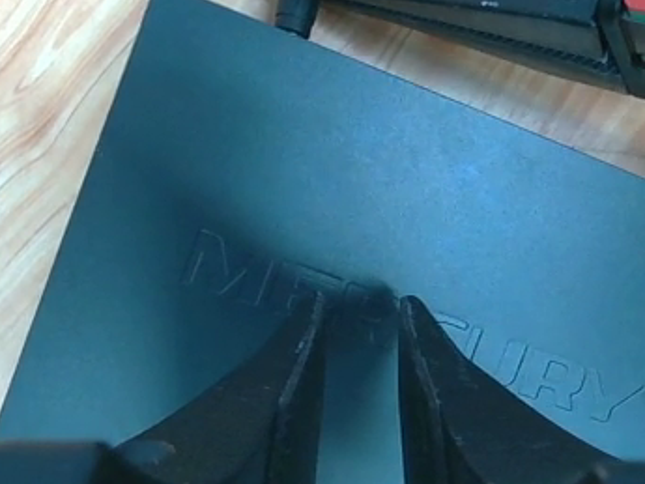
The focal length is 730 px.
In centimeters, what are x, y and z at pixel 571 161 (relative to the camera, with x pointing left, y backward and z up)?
(-5.4, -15.5, 1.7)

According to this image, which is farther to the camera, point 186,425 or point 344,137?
point 344,137

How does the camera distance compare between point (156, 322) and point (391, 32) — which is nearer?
point (156, 322)

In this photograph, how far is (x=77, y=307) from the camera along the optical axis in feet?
0.494

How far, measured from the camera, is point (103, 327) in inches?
5.95

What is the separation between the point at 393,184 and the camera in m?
0.151

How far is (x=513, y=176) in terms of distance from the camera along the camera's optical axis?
154mm

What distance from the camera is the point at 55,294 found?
150 millimetres

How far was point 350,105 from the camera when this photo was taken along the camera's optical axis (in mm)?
148

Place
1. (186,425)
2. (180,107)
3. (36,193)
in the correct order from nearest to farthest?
(186,425), (180,107), (36,193)

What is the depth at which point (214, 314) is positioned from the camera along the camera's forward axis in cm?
15.3

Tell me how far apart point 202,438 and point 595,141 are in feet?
0.459

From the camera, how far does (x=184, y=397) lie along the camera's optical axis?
6.12 inches

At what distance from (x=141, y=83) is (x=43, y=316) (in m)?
0.051

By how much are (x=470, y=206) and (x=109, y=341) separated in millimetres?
80

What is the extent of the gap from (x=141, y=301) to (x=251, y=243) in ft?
0.083

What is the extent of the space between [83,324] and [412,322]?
0.069 meters

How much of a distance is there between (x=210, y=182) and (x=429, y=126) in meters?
0.046

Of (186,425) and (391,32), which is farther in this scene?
(391,32)

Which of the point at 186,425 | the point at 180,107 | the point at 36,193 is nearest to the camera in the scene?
the point at 186,425

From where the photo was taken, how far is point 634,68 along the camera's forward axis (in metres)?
0.122

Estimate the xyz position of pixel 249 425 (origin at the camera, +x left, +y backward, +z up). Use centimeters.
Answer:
(0.8, -8.1, -2.0)

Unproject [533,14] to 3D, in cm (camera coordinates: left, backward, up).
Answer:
(-3.4, -11.5, 3.7)
